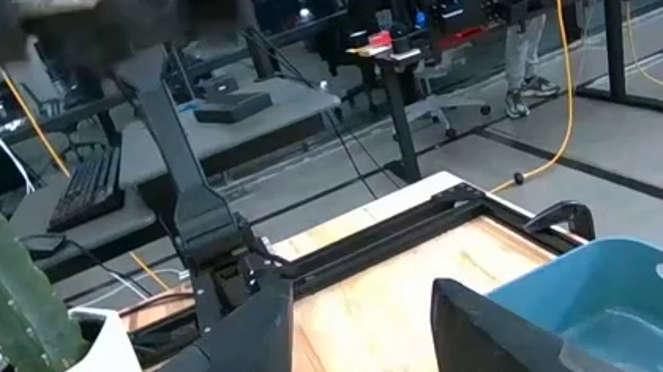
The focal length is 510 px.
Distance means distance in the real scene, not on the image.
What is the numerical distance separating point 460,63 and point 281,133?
3045 millimetres

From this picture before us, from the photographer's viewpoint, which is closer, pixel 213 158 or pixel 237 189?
pixel 213 158

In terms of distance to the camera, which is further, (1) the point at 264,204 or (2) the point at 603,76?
(2) the point at 603,76

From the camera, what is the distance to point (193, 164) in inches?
25.14

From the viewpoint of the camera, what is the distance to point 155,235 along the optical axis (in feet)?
3.253

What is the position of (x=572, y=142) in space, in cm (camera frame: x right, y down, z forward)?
(133.0, -23.8, 286.4)

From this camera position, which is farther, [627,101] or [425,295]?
[627,101]

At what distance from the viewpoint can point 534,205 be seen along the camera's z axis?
93.67 inches

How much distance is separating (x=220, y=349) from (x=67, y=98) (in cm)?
372.9

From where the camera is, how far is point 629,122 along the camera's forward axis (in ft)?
9.518

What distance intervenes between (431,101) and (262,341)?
3.797 metres

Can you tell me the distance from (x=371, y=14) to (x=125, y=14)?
2857 mm

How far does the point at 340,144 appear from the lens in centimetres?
377.0

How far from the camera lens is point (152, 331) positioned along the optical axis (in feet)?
2.184

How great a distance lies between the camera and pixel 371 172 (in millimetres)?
3242

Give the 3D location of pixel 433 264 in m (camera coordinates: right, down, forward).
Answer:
(0.133, 0.103, 0.671)

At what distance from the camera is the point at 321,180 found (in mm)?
3340

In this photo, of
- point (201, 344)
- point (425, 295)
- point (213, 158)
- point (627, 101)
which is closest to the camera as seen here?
point (201, 344)

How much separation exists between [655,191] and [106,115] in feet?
10.430

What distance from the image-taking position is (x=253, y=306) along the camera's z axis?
89 millimetres

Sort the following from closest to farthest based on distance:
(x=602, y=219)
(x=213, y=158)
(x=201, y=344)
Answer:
(x=201, y=344) < (x=213, y=158) < (x=602, y=219)

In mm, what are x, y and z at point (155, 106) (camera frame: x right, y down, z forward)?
(-215, -97, 624)

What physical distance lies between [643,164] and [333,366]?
2.404 m
